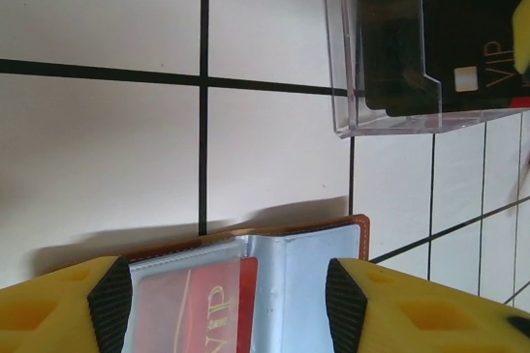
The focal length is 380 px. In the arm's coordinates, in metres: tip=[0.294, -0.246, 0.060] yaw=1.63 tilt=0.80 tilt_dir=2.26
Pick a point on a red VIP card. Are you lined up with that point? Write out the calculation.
Red VIP card: pixel (205, 308)
Where the gripper would land, going straight down: (133, 230)
Error right in the image ≈ 0.022 m
Error up in the image ≈ -0.029 m
Image right, in the arm's axes = (cos(yaw), sin(yaw)) = (cos(1.63), sin(1.63)) = (-0.059, 0.998)
Image up, in the arm's axes = (-sin(yaw), cos(yaw)) = (-0.998, -0.059)
Move = error right × image right + error up × image up = 0.022 × (-0.059, 0.998) + (-0.029) × (-0.998, -0.059) = (0.028, 0.024) m
Target = tip + move = (0.294, -0.246) + (0.028, 0.024) = (0.322, -0.222) m
Length of the move = √(0.028² + 0.024²) = 0.037 m
Lined up (within 0.02 m)? 0.037 ≥ 0.02, so no
